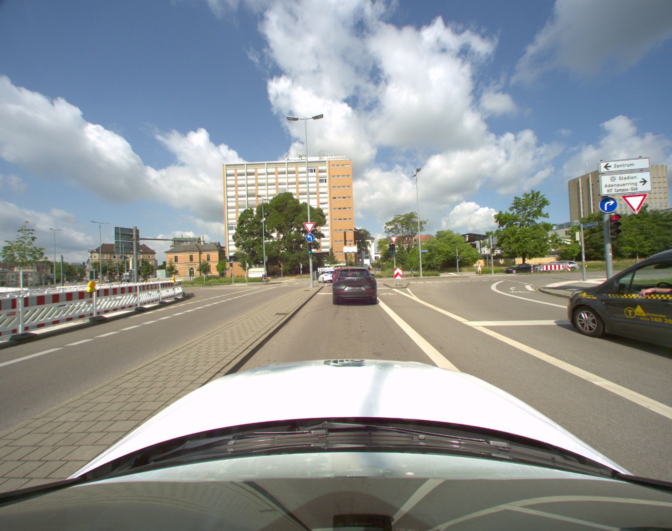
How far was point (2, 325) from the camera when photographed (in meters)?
9.12

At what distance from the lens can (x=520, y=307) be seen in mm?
8646

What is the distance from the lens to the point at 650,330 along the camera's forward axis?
13.6 feet

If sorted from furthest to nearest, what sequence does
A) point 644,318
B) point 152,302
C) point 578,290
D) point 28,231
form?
point 28,231 > point 152,302 > point 578,290 > point 644,318

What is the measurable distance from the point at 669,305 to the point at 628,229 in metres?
67.8

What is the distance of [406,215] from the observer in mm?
71194

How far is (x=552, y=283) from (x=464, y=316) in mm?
12372

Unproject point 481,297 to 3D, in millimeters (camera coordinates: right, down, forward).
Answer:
(6566, 1511, 11714)

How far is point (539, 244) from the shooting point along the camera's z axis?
39669 mm

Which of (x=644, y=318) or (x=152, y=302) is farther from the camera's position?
(x=152, y=302)

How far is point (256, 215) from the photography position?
204ft

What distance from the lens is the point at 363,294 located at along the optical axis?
9.38 metres

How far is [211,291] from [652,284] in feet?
82.4

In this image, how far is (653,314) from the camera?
411 cm

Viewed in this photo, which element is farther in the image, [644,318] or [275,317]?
[275,317]

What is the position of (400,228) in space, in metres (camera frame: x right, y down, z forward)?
(17.53, -10.10, 73.36)

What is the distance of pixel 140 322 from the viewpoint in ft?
26.7

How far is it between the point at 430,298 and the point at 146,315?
11.9 m

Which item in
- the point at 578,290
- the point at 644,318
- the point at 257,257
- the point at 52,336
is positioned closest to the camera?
the point at 644,318

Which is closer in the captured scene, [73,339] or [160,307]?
[73,339]

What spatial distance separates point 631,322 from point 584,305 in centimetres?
92

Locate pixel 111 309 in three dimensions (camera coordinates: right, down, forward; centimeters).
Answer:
(-855, 168, 936)

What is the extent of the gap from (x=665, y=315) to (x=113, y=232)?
30954 millimetres
